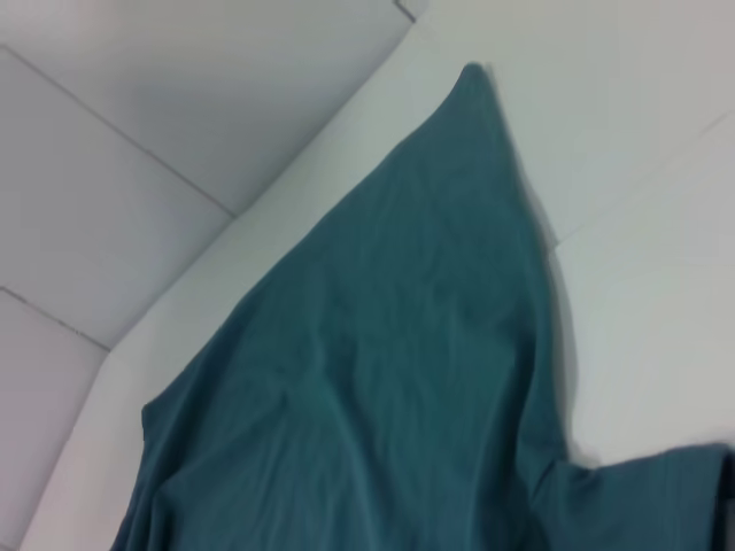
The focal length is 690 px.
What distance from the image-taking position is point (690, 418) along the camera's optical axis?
0.259 metres

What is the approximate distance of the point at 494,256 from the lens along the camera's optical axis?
0.425 metres

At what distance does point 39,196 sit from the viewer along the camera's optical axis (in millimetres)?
1058

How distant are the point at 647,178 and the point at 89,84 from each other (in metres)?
0.811

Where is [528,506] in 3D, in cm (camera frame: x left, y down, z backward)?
(-6.4, 9.4, -28.8)

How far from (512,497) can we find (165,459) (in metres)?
0.426

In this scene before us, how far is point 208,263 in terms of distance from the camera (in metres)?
1.042

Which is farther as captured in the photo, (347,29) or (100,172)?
(100,172)

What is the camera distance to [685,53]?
39.5cm

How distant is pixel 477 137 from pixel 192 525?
0.374 m

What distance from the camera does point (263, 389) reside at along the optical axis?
58.9 cm

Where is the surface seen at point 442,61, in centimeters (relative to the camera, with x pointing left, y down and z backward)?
(-7.1, -22.6, -72.6)

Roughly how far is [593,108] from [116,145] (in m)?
0.758

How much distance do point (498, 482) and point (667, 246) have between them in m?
0.131

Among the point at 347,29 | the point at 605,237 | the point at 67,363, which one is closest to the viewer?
the point at 605,237

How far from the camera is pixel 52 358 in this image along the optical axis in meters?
1.184

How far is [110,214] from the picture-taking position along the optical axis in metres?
1.076

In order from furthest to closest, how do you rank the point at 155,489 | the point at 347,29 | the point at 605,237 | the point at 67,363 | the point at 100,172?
the point at 67,363
the point at 100,172
the point at 347,29
the point at 155,489
the point at 605,237

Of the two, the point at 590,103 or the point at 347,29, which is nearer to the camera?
the point at 590,103

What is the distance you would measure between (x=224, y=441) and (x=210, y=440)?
0.129 feet

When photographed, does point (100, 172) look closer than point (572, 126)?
No

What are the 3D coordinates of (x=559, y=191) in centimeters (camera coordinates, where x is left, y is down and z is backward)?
(-11.0, -5.2, -41.3)

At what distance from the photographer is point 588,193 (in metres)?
0.390
